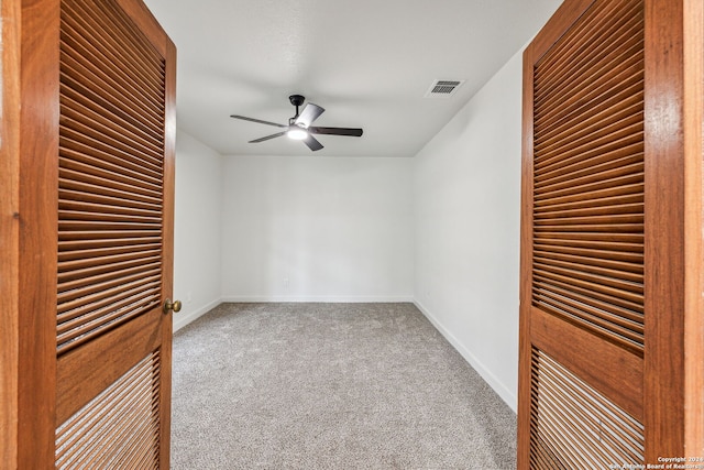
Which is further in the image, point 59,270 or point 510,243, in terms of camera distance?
point 510,243

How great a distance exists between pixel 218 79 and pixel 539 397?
2946 mm

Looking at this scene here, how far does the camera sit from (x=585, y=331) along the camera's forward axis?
3.00 feet

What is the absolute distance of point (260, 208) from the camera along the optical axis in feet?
16.8

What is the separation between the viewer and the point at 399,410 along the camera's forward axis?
211cm

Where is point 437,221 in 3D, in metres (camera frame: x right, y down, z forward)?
(1.13, -0.17, 3.98)

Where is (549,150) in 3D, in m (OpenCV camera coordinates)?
(0.73, -0.31, 1.12)

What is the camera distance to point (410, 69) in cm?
229

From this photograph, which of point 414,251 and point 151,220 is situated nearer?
point 151,220

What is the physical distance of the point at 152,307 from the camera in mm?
1160

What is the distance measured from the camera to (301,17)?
1730 millimetres

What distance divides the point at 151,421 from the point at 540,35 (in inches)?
82.9

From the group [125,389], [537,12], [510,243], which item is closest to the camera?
[125,389]

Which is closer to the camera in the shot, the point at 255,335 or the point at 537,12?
the point at 537,12

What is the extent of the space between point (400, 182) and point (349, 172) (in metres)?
0.91

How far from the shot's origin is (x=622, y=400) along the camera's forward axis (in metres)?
0.78

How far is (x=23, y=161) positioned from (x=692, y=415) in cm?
142

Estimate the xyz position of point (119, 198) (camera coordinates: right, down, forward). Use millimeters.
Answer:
(-740, -116, 957)

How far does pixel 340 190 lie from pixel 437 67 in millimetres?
3049

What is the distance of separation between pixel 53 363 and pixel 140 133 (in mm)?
751

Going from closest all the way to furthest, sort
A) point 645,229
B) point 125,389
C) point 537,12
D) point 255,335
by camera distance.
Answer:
point 645,229 → point 125,389 → point 537,12 → point 255,335

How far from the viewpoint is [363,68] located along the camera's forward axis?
2.28 meters

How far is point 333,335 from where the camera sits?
3578mm
